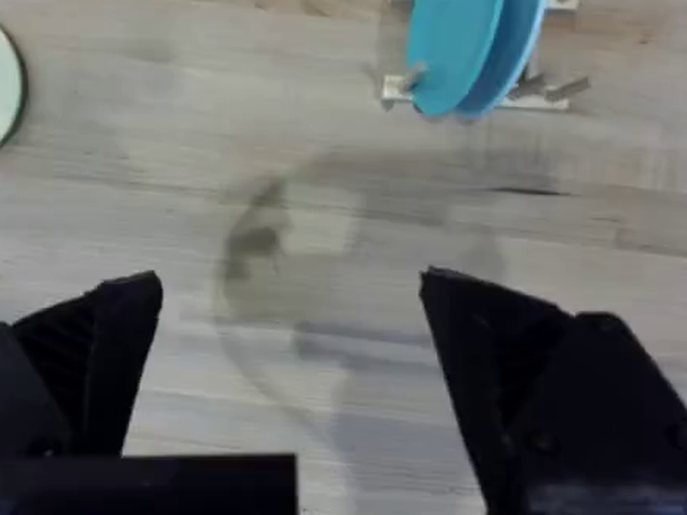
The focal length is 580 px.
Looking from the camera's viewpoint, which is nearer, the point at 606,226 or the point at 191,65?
the point at 191,65

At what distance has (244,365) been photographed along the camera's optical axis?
0.421 m

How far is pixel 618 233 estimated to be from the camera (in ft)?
1.445

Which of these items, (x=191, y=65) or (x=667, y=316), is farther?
(x=667, y=316)

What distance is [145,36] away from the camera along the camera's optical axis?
0.387m

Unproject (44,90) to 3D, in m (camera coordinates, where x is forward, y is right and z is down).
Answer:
(0.383, -0.210, -0.118)

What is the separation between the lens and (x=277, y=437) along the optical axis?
43.0 cm

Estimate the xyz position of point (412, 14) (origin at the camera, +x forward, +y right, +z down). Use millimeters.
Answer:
(394, 46, -166)

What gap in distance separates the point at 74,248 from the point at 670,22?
1.489 ft

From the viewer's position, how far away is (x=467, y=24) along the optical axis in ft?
1.056

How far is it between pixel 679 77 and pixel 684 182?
0.075 meters

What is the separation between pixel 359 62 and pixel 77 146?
8.19 inches

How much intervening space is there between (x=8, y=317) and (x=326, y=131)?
0.267 meters

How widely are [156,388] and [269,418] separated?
0.087m

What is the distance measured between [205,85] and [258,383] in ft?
0.721

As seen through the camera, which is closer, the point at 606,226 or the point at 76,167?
the point at 76,167

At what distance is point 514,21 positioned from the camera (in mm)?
315

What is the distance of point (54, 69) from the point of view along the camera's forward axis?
15.04 inches

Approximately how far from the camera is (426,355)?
43.5 cm

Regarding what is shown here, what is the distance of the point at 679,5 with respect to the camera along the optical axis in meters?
0.426

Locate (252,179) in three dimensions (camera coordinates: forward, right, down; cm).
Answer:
(40.6, -6.6, -5.6)
